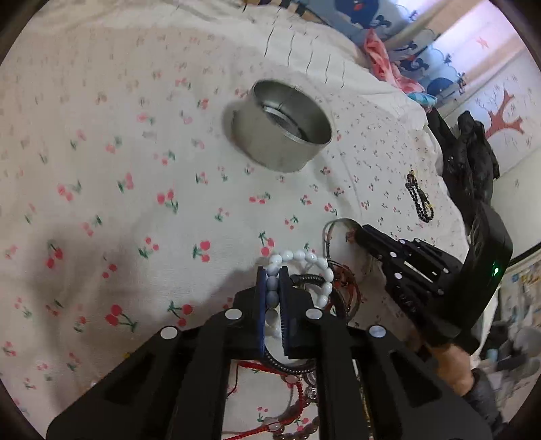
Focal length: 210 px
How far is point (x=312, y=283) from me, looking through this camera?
I'd say 13.6 centimeters.

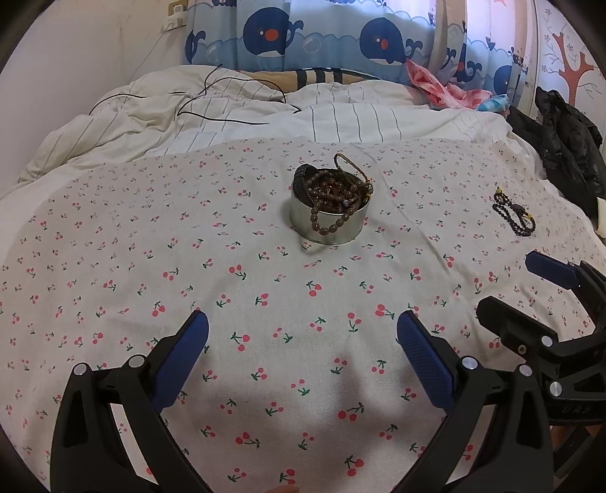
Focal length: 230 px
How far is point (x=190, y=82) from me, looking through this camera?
I'd say 59.8 centimeters.

